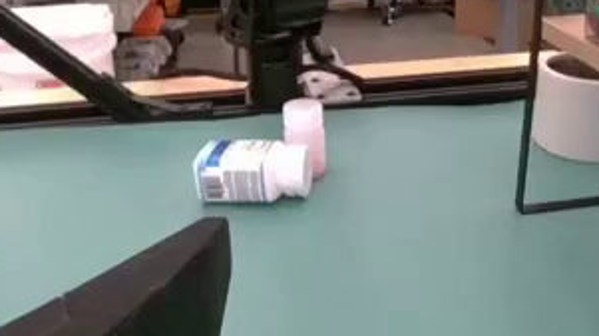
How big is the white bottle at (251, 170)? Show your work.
True span ≈ 8.7 cm
Edge pixels: (194, 170), (311, 170)
Apparent span = 311 - 194 = 117 px
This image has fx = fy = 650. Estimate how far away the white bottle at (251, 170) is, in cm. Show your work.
Depth = focal length * true span / apparent span = 650 * 8.7 / 117 = 48.3 cm
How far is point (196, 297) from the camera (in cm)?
8.9
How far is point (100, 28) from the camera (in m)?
2.150
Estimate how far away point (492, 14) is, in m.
3.443
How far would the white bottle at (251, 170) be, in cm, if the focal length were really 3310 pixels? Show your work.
Depth = focal length * true span / apparent span = 3310 * 8.7 / 117 = 246.1 cm
